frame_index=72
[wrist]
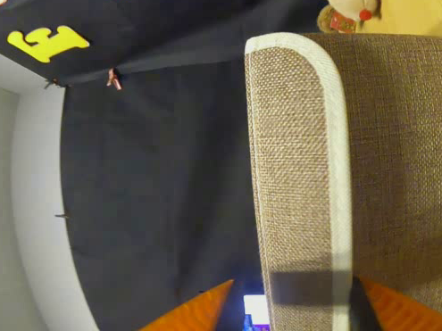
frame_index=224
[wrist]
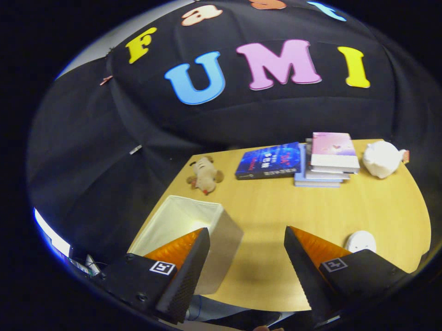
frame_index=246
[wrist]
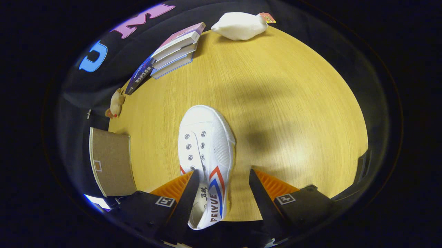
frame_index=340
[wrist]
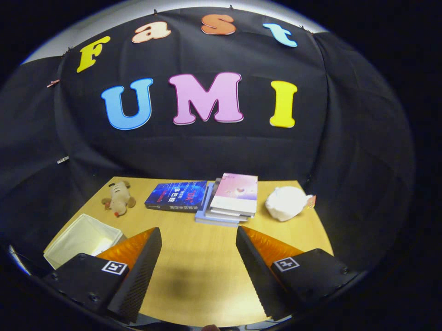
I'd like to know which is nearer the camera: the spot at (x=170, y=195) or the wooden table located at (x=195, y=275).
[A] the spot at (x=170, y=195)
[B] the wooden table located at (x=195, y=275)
B
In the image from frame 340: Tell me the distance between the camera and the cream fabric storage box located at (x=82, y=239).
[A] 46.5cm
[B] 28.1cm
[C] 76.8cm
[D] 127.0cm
B
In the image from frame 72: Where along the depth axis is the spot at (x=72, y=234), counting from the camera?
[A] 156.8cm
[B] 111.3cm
A
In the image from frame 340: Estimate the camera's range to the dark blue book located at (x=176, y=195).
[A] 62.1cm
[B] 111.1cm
A
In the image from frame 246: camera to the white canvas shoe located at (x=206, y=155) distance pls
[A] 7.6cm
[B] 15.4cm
B
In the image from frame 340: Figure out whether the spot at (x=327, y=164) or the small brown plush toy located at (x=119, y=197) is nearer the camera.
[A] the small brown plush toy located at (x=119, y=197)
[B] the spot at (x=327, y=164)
A
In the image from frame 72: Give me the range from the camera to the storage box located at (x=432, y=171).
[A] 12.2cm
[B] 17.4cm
A
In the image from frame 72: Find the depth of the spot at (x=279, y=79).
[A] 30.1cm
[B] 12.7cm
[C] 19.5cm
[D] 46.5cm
B
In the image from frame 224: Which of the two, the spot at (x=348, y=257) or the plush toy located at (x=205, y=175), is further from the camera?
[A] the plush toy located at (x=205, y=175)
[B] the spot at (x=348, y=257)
A
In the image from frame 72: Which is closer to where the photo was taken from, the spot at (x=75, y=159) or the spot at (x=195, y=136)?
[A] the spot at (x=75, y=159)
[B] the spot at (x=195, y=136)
B
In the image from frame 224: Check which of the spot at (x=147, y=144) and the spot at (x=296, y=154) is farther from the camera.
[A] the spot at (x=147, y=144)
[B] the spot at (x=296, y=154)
A
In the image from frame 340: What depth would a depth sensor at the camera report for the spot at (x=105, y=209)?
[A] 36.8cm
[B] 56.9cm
B
